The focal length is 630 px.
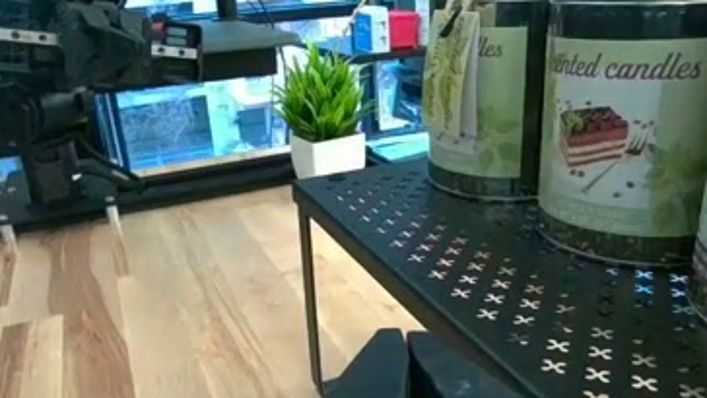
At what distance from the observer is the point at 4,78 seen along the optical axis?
2.117 ft

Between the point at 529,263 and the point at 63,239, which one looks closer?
the point at 529,263

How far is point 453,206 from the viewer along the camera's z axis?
0.921 ft

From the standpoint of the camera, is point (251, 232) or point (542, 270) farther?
point (251, 232)

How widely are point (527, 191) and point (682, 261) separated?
0.257 feet

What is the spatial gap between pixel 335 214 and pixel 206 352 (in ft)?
0.653

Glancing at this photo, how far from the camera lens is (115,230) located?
65.6 cm

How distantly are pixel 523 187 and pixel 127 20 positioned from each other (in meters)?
0.397

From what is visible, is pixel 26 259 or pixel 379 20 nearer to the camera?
pixel 26 259

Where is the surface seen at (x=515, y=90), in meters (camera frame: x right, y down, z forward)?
(0.068, -0.045, 0.266)

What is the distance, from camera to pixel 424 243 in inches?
9.68

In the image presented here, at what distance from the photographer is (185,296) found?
0.512 m

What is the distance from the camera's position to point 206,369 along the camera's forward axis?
410 mm

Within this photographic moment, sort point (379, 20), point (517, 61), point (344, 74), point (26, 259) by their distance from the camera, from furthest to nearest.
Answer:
1. point (379, 20)
2. point (344, 74)
3. point (26, 259)
4. point (517, 61)

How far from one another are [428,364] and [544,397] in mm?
82

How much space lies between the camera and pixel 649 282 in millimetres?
208

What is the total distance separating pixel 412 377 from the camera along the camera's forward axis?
8.6 cm

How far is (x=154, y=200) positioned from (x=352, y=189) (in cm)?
47.3

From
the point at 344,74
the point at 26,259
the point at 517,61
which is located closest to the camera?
the point at 517,61

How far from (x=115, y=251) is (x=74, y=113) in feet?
0.530

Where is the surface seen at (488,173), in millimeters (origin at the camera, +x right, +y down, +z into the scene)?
(59, -11, 279)

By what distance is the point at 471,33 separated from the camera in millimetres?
264

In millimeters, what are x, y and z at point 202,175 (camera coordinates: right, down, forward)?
(-183, -27, 769)
